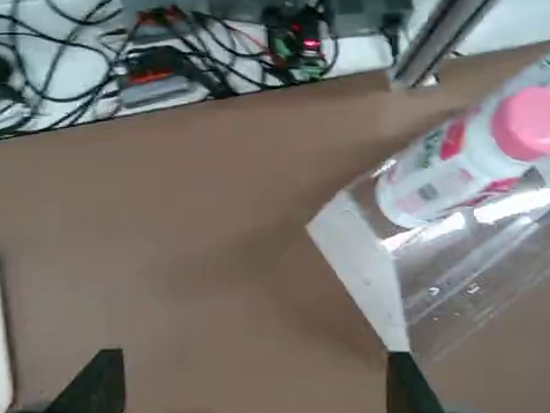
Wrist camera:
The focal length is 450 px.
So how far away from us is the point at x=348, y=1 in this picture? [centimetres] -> 64.4
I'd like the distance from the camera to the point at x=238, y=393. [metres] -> 0.563
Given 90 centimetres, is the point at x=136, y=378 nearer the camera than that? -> yes
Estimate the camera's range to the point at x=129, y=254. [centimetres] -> 58.8
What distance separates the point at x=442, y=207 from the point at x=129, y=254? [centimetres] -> 40.6
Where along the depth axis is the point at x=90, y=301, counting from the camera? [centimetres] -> 57.1
